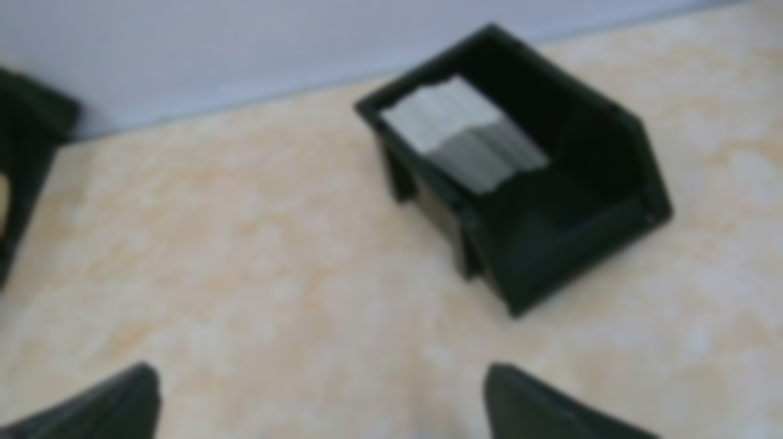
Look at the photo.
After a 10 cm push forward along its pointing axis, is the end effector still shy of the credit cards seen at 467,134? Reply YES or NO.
YES
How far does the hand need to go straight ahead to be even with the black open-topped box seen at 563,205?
22.4 cm
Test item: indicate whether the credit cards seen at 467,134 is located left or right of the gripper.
Right
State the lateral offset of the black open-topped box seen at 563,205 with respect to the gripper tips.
Right 16.5 cm
